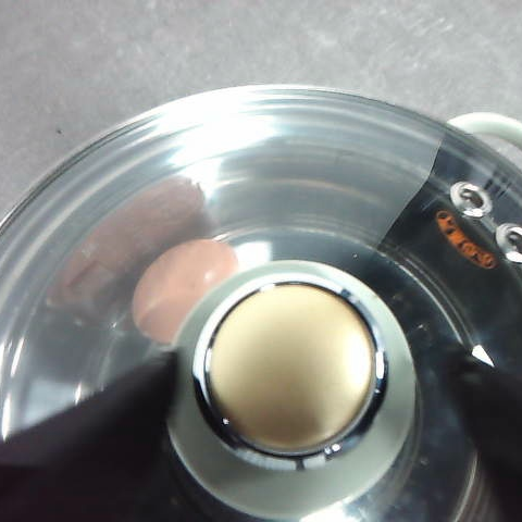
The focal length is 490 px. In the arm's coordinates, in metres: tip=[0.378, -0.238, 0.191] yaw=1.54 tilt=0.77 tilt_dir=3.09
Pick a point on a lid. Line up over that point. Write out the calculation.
Lid: at (309, 238)
Going straight down, the gripper lands at: (315, 361)
Error right in the picture ≈ -0.002 m
Error up in the picture ≈ 0.083 m
Picture right, in the arm's axes = (cos(yaw), sin(yaw)) = (cos(1.54), sin(1.54)) = (0.031, 1.000)
Picture up, in the arm's axes = (-sin(yaw), cos(yaw)) = (-1.000, 0.031)
Move = error right * picture right + error up * picture up = -0.002 * (0.031, 1.000) + 0.083 * (-1.000, 0.031) = (-0.083, 0.001) m
Goal = tip + move = (0.378, -0.238) + (-0.083, 0.001) = (0.295, -0.237) m
Length of the move = sqrt((-0.083)^2 + 0.001^2) = 0.083 m
Already lined up (within 0.02 m)? 0.083 >= 0.02, so no
